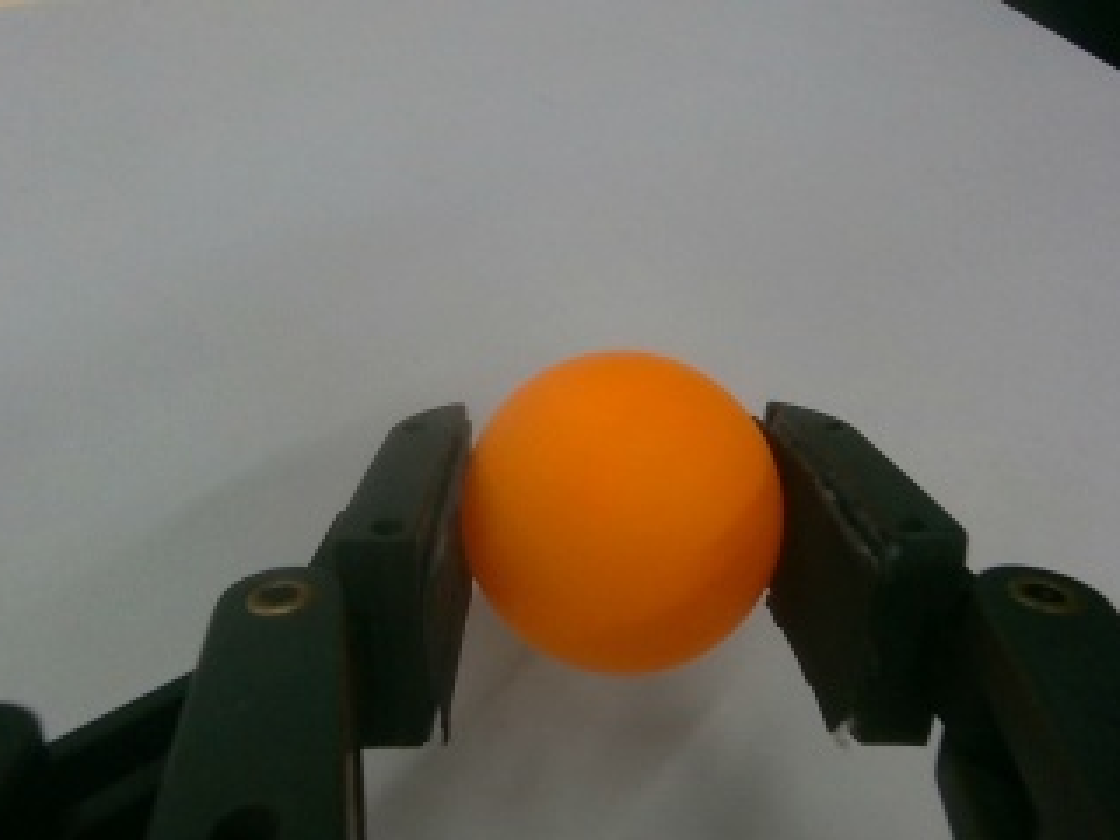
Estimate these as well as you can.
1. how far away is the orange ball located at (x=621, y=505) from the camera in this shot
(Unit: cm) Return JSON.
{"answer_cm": 6.9}
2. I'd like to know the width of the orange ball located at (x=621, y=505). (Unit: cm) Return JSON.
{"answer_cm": 3.3}
